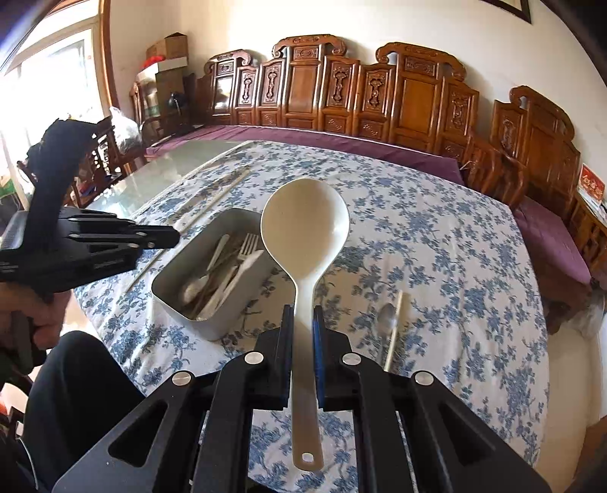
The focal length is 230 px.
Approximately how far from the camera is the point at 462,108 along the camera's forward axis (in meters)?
0.852

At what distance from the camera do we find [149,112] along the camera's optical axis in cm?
140.6

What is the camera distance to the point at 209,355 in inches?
10.48

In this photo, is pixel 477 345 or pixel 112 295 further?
pixel 112 295

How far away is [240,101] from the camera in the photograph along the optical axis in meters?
1.444

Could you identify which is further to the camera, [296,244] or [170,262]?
[170,262]

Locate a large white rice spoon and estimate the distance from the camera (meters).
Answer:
(305,224), 0.148 meters

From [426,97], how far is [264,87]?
3.530 feet

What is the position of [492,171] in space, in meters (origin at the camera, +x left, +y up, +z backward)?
(-0.640, 0.284, -0.551)

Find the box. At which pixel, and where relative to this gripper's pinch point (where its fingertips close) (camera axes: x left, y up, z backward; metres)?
(213, 318), offset (0.106, -0.037, -0.124)

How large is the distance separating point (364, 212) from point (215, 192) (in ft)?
1.206

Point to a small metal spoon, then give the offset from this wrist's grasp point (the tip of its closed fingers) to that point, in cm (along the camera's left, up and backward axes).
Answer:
[387, 318], offset (-11.7, -5.0, -17.2)

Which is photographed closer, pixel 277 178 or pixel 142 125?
pixel 277 178

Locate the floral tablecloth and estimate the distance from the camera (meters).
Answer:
(436, 242), 0.404 meters

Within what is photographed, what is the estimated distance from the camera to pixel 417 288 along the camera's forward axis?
1.096ft

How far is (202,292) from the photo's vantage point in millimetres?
329

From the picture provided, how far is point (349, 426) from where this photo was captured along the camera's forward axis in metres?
0.204

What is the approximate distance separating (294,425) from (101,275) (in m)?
0.142

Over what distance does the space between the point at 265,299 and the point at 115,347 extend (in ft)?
0.855

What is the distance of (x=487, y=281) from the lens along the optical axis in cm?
33.2

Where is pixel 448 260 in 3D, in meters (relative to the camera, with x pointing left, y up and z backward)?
(-0.271, -0.008, -0.372)
